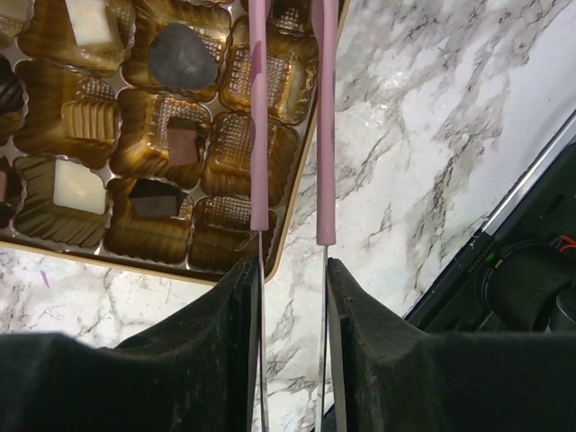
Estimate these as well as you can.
How far off is the gold box located at 221,256 from whoever took this picture? Reply in plain English.
=> 23.0 centimeters from the camera.
Could you work out the distance between the spot at pixel 469,286 and the spot at pixel 239,348? Reply in plain English.
=> Close to 23.4 centimeters.
How far off is the spot at pixel 290,238 from whoever took this picture? Reply in plain English.
=> That's 26.6 centimeters.
The spot at pixel 239,348 is how far from the camera? Reply in plain English.
=> 9.8 centimeters or so.
Is the spot at pixel 442,205 nearer the camera than the spot at pixel 532,328 is?
=> No.
